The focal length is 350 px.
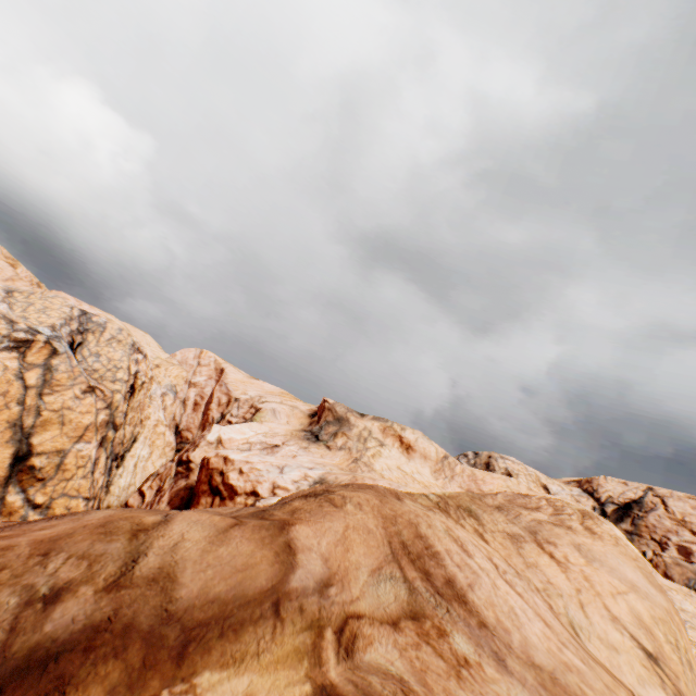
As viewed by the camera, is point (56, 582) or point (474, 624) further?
point (474, 624)

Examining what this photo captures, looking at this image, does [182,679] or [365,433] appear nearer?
[182,679]

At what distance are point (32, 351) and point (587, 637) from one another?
32.1 meters

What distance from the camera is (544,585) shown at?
7008mm

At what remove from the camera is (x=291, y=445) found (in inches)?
1356

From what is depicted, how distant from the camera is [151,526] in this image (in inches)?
191

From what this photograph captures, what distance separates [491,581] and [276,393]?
41758 mm

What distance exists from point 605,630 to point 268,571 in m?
6.38

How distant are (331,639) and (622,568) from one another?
302 inches

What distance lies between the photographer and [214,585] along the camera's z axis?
156 inches

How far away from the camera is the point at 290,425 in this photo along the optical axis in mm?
39531

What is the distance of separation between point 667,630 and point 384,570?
610 cm

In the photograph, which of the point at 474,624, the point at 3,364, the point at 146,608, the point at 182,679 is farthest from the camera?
the point at 3,364

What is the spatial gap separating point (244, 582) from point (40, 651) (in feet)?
5.94

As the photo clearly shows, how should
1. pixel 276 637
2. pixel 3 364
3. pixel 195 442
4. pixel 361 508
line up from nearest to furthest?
pixel 276 637
pixel 361 508
pixel 3 364
pixel 195 442

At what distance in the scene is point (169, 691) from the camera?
10.2ft

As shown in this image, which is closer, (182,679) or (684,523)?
(182,679)

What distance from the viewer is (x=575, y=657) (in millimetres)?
4965

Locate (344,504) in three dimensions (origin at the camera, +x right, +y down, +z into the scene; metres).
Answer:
(-0.07, 3.05, 6.81)

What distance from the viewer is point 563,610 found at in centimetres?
639

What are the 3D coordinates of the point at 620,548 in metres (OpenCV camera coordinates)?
(7.00, 5.15, 8.94)

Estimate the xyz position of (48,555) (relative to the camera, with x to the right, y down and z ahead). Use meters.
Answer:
(-3.57, 2.47, 4.15)

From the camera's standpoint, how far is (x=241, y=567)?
4.24 metres
